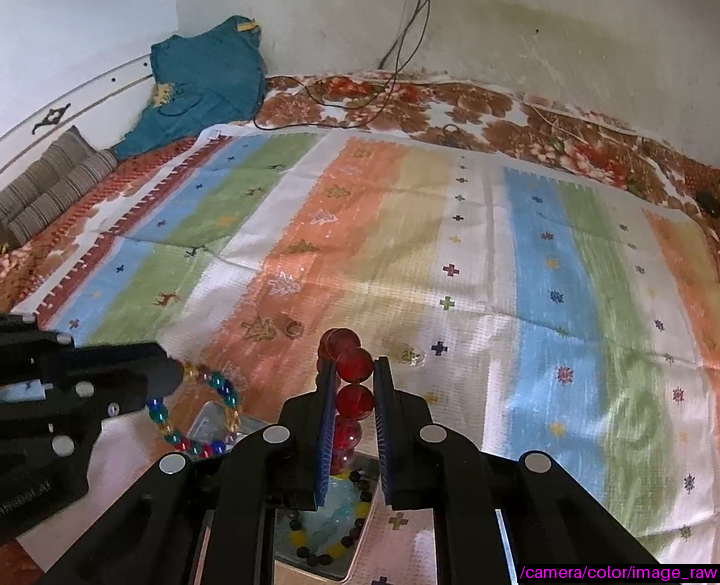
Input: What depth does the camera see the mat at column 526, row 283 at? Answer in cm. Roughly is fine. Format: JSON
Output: {"estimate_cm": 39}
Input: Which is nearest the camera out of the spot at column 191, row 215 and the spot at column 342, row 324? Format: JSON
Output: {"estimate": "spot at column 342, row 324"}
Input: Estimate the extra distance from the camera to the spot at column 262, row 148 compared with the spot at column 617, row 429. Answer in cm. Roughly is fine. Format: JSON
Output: {"estimate_cm": 40}
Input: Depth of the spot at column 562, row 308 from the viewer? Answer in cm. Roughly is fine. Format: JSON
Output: {"estimate_cm": 36}
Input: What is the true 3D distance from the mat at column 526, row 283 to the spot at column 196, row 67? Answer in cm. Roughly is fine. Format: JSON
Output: {"estimate_cm": 108}
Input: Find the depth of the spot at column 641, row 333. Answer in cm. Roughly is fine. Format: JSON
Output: {"estimate_cm": 33}
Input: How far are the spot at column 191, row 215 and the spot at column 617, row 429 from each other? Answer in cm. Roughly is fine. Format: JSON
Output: {"estimate_cm": 65}
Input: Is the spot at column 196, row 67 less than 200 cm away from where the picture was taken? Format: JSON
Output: {"estimate": true}
